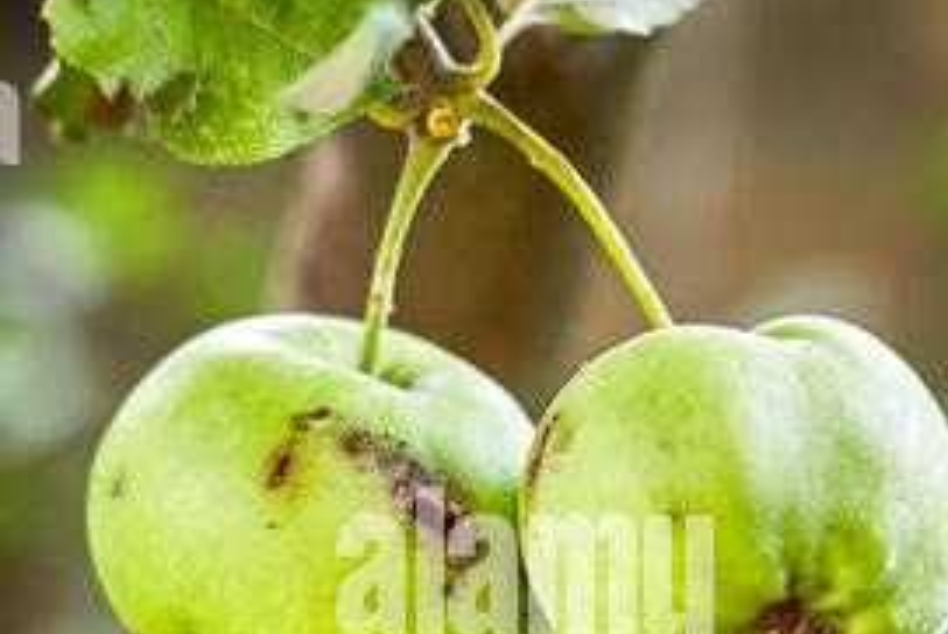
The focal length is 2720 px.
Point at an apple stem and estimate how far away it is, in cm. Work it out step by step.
Location: (397, 236)
Edges: (362, 369), (428, 134)
Apparent size = sqrt((428 - 362)^2 + (369 - 134)^2) = 244 px
Actual size: about 2.7 cm
Distance = focal length * actual size / apparent size = 2720 * 2.7 / 244 = 30.1 cm
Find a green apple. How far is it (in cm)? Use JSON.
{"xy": [320, 527], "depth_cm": 30.1}
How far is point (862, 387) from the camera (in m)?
0.290
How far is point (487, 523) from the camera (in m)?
0.311
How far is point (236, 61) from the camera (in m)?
0.297
